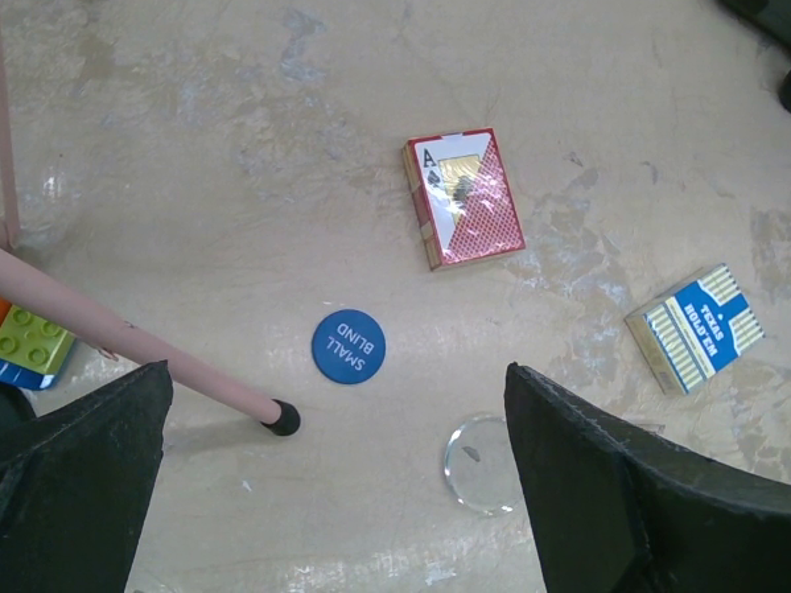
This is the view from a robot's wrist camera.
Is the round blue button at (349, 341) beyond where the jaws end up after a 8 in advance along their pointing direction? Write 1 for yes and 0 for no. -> 0
